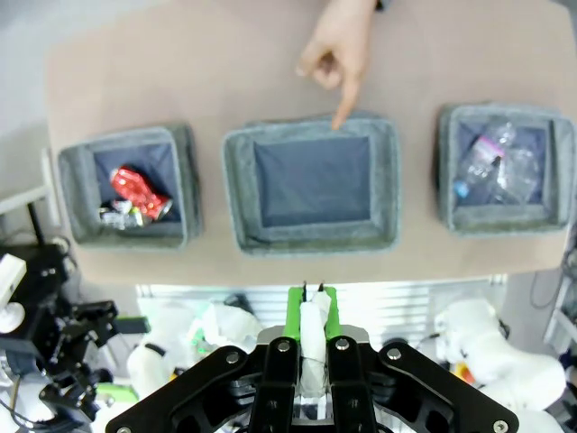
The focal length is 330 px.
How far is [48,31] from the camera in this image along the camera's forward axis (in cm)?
132.3

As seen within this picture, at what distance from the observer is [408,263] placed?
0.633 metres

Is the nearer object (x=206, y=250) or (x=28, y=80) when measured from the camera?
(x=206, y=250)

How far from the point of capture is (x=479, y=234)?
0.512 metres

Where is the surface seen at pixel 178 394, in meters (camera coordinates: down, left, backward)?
(0.051, 0.033, -0.088)

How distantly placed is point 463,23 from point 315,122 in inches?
13.89

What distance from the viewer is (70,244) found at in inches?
68.86

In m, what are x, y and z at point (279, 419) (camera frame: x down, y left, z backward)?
(0.051, 0.002, -0.077)

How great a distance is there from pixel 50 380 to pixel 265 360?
306 millimetres

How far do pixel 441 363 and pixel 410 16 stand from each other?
0.900 m

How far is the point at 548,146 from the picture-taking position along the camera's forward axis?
0.501 meters

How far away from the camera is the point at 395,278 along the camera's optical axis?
649 millimetres

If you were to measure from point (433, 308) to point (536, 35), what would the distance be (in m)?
0.713

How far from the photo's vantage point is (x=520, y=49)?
18.05 inches

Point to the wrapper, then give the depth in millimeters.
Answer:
(313, 336), 117 millimeters

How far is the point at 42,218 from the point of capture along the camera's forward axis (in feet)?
5.573

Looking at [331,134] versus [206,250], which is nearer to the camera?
[331,134]
